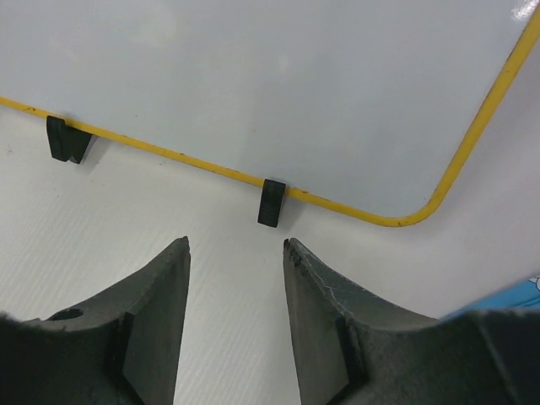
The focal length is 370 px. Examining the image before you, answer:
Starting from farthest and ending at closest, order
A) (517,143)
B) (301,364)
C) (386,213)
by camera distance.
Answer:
(517,143), (386,213), (301,364)

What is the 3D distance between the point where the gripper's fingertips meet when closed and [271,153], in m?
0.075

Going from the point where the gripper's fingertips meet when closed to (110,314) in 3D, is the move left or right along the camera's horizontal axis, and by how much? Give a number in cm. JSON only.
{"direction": "left", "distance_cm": 1.8}

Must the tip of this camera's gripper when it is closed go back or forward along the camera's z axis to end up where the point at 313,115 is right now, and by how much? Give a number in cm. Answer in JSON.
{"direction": "forward", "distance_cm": 3.6}

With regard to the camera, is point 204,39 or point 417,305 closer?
point 204,39

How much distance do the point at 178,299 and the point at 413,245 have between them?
0.178 meters

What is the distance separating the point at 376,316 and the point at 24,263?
260 millimetres

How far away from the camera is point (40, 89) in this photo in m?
0.234

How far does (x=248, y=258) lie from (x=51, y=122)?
162 mm

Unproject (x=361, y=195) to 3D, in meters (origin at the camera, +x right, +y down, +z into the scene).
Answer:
(0.050, -0.004, 0.208)

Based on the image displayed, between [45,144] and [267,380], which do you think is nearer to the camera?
[267,380]

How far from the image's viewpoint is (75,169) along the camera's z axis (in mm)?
265

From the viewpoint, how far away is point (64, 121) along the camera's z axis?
23.7 centimetres

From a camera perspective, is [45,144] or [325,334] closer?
[325,334]

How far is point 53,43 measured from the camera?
8.27 inches

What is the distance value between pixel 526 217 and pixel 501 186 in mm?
24

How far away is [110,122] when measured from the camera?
23.2cm

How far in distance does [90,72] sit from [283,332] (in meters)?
0.199

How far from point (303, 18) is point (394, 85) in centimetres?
5.0

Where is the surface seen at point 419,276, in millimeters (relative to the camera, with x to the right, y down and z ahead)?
(93, 46, 235)

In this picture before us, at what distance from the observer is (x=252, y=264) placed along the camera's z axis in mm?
240

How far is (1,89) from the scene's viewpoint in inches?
9.68

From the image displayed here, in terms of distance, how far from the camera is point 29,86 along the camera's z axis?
0.235 metres

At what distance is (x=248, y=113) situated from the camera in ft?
0.643

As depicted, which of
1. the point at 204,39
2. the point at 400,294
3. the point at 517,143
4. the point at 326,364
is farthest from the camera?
the point at 517,143

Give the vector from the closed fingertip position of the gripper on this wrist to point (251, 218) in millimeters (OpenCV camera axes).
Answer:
(1, -6, 101)

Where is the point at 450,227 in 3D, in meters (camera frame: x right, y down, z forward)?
(0.115, 0.016, 0.244)
